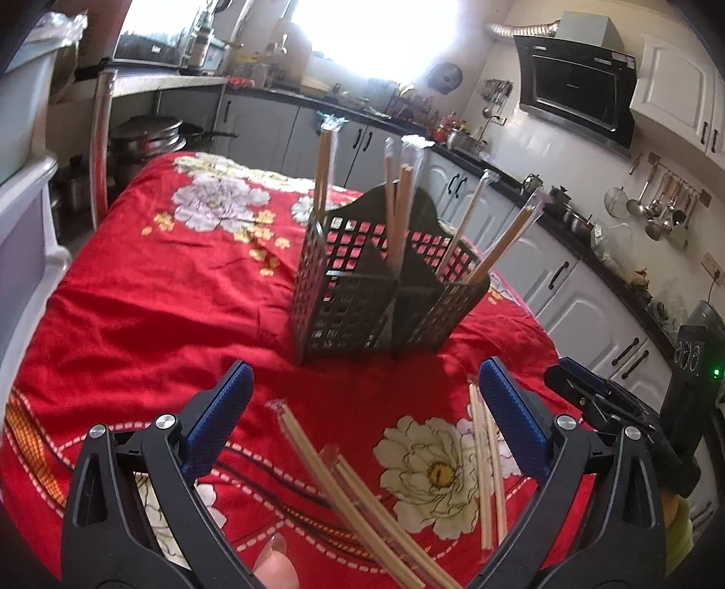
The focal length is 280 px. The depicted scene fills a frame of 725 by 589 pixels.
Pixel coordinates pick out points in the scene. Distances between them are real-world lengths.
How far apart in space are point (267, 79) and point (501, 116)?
5.506ft

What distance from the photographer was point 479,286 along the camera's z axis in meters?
0.263

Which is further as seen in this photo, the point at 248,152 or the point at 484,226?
the point at 248,152

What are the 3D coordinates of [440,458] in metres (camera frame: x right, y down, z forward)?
(0.073, 0.155, 0.215)

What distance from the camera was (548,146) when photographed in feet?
4.278

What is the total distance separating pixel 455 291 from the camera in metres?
0.257

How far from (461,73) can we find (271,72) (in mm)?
1489

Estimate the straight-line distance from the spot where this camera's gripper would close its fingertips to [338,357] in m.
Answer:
0.141

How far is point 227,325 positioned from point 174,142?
0.679m

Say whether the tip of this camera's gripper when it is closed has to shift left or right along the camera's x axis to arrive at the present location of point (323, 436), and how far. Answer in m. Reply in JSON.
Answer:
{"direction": "left", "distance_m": 0.030}

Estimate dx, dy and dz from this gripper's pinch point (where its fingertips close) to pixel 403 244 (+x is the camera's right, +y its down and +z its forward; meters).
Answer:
(0.032, -0.069, 0.079)

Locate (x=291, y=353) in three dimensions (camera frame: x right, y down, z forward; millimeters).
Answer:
(-65, 60, 250)

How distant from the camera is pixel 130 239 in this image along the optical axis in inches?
10.40

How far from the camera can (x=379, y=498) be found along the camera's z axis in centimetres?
17.1

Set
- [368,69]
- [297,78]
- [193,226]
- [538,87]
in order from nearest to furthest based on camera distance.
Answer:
[193,226] → [538,87] → [297,78] → [368,69]

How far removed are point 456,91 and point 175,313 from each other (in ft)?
8.202

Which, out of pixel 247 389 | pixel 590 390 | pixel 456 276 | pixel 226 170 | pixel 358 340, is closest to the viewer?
pixel 247 389

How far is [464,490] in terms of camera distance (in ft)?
0.631

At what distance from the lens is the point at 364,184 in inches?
65.89

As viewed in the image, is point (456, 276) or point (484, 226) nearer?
point (456, 276)

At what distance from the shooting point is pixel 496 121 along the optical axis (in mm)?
1667

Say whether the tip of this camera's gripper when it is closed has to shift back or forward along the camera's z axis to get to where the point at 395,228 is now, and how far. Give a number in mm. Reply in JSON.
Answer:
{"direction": "forward", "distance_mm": 72}

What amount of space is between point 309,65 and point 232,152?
91.3 cm

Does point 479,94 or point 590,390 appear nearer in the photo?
point 590,390

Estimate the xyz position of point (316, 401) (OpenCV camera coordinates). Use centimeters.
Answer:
(-3.9, 9.5, 22.2)

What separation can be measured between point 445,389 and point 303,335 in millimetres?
165

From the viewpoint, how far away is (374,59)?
156.1 centimetres
